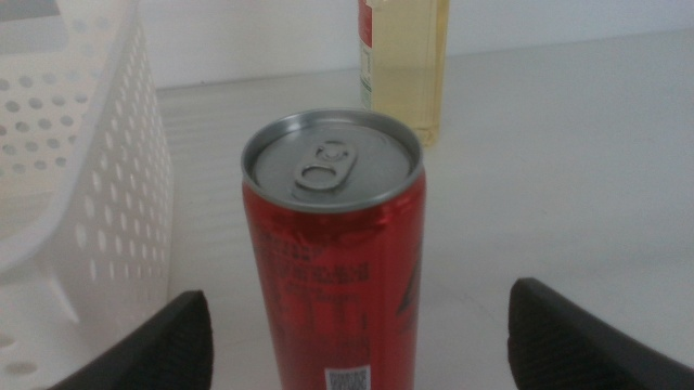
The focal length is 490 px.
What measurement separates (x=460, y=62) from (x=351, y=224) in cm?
48.3

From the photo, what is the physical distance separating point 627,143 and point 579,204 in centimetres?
10.4

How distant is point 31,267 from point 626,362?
0.144 metres

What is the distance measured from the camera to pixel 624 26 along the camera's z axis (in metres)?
0.558

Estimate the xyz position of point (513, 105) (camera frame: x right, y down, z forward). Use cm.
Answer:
(15.8, -8.5, 46.8)

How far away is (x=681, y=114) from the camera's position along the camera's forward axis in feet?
1.436

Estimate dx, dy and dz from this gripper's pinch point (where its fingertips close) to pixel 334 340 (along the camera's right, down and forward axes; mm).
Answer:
(-8, 13, 28)

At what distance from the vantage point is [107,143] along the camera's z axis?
0.201 m

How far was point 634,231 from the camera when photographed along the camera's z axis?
312 millimetres

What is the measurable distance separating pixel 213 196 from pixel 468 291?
0.198 m

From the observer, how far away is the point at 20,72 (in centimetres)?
31.1

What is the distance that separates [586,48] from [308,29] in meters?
0.330

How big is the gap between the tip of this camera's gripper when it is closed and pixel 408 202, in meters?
0.034

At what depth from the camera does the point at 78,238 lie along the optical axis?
0.536 feet

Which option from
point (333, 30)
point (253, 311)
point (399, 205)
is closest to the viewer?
point (399, 205)

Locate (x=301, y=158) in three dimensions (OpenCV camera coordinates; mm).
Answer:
(-13, -10, 140)

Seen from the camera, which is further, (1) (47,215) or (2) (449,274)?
(2) (449,274)

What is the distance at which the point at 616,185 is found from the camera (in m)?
0.354

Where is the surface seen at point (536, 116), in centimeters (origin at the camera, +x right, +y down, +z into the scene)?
(17.2, -7.1, 44.7)

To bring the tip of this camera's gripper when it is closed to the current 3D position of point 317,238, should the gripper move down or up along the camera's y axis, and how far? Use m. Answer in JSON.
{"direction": "up", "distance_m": 0.020}

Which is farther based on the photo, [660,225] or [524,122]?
[524,122]

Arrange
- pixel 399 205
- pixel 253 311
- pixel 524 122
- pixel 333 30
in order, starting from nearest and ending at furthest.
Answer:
pixel 399 205 < pixel 253 311 < pixel 524 122 < pixel 333 30

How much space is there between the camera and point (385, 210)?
125 mm

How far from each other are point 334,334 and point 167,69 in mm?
449

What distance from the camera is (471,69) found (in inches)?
21.43

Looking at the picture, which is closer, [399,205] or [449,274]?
[399,205]

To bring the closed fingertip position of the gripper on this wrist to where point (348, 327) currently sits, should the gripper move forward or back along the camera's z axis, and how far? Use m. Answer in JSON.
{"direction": "forward", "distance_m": 0.025}
